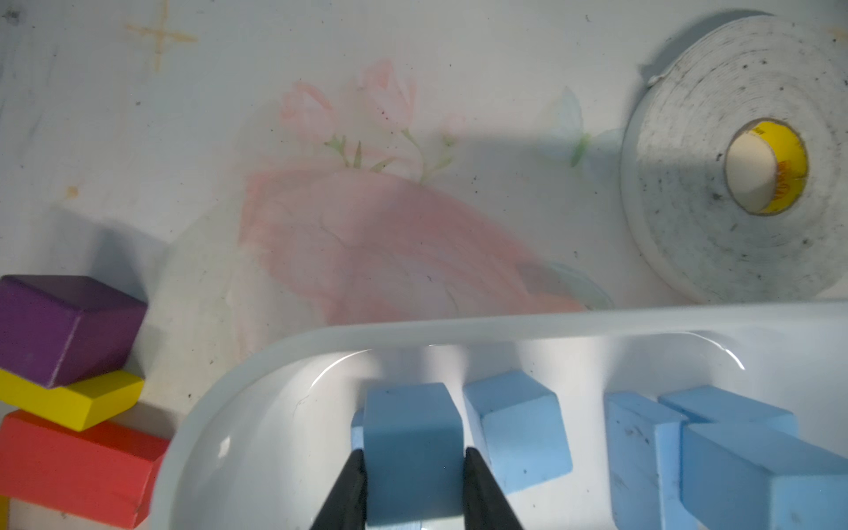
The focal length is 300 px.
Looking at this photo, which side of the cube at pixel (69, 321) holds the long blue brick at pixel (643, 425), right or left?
Right.
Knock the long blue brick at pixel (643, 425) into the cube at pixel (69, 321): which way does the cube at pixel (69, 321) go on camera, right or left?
Left.
